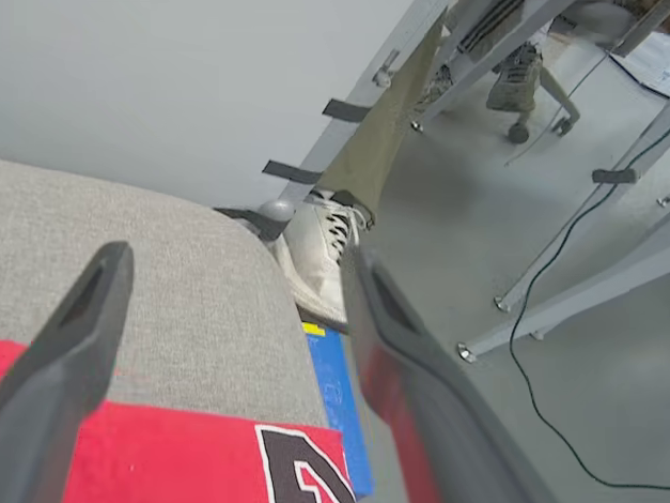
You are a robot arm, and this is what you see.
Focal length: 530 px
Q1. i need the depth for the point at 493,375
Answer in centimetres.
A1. about 128.2 centimetres

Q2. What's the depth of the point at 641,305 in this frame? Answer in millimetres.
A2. about 1824 millimetres

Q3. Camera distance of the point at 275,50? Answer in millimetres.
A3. about 455 millimetres

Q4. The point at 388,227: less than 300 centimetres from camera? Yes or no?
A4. yes

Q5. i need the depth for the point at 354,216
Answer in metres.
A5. about 0.892 metres

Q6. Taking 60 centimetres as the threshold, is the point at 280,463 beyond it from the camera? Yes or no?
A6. no

